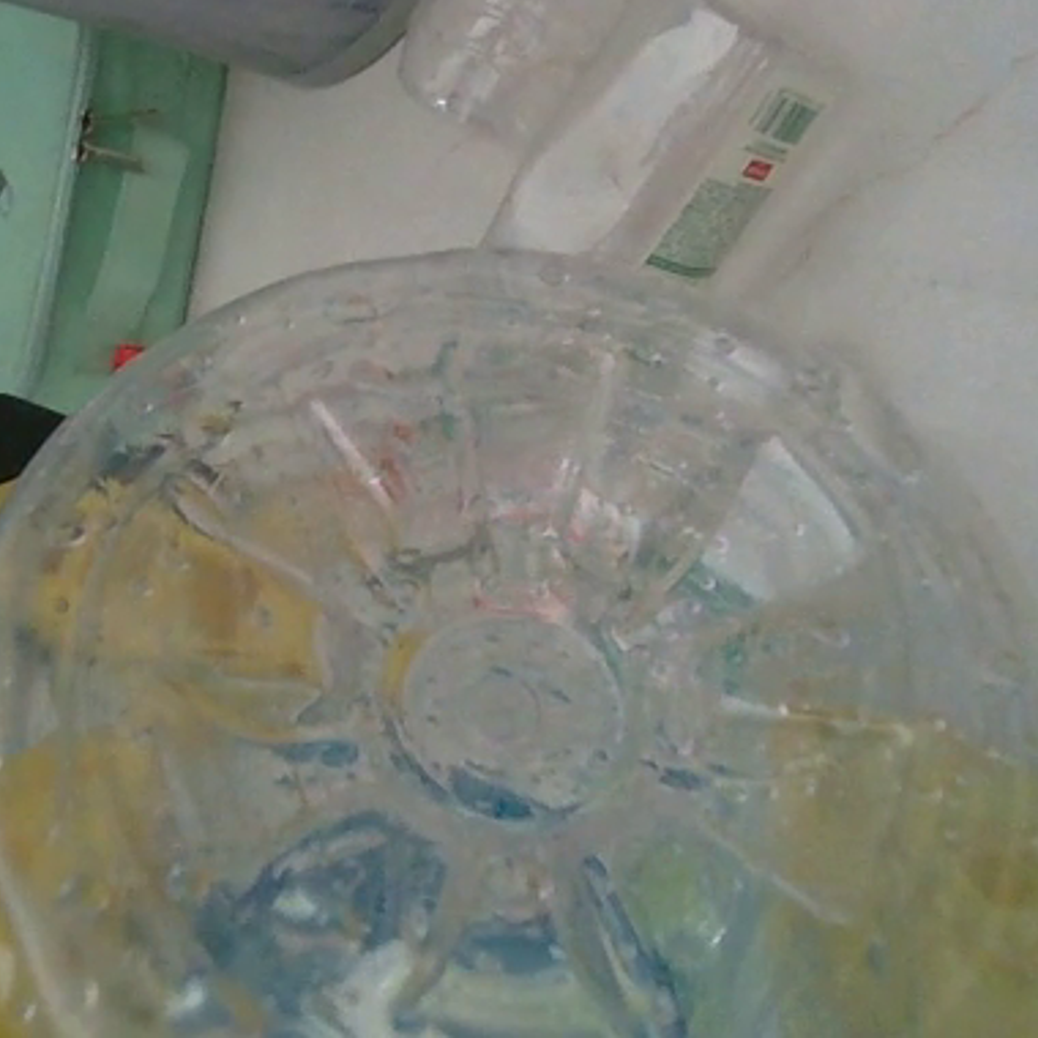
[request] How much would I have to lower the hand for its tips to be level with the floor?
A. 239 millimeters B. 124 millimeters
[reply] A
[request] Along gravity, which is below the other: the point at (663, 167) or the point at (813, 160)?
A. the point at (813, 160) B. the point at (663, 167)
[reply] A
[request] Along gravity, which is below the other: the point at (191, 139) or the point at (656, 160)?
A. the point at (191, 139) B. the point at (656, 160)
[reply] A
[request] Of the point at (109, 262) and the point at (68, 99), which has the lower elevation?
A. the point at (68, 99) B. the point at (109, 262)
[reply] B
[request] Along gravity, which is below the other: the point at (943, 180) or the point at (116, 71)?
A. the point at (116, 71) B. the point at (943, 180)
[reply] B
